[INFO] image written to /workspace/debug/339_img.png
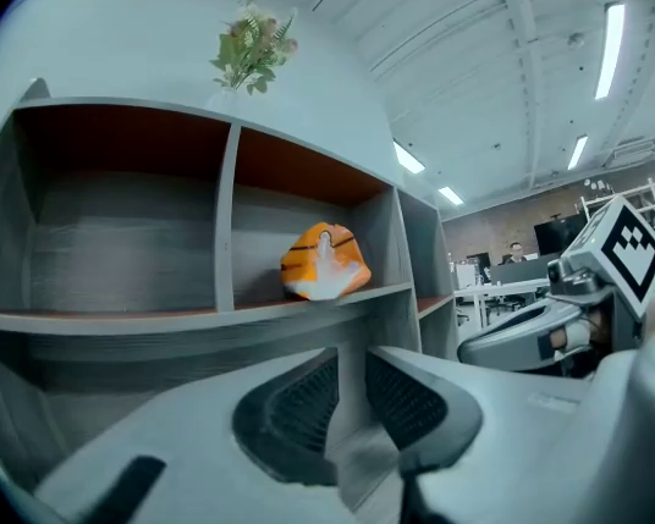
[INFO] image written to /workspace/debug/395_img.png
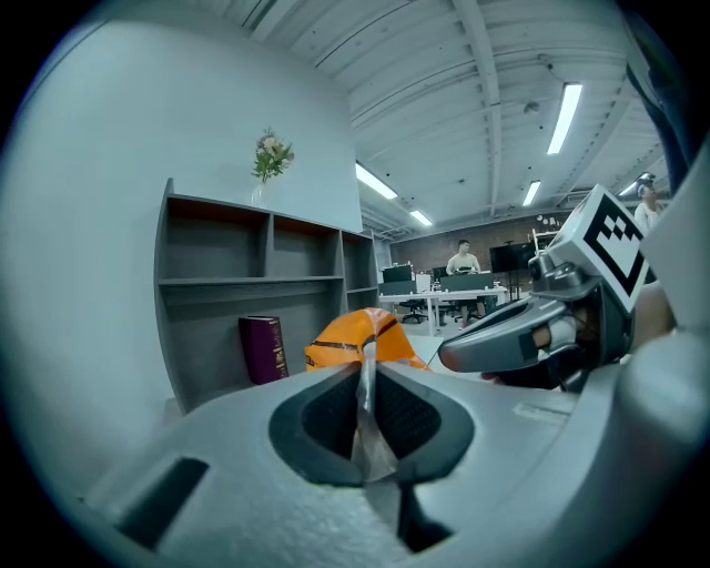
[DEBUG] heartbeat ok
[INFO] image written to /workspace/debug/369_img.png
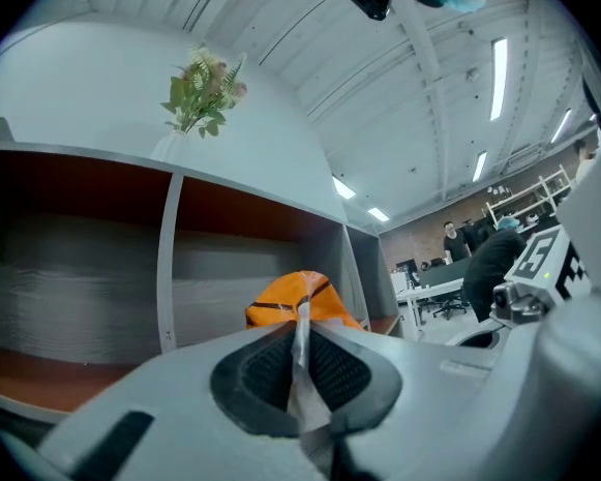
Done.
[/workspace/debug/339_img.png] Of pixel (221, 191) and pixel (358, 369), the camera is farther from pixel (358, 369).
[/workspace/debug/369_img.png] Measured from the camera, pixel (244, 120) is 444 mm away.
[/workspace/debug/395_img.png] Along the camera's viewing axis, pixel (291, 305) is 640 mm out.
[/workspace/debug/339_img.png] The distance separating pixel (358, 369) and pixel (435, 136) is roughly 2905 mm.
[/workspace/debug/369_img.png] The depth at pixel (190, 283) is 204 mm.
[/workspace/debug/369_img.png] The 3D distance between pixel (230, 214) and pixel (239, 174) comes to 184 mm.
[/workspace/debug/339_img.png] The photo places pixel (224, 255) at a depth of 156 mm.
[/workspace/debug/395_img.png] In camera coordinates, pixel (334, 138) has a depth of 906 mm.
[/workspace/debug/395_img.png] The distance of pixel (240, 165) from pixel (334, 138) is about 730 mm.
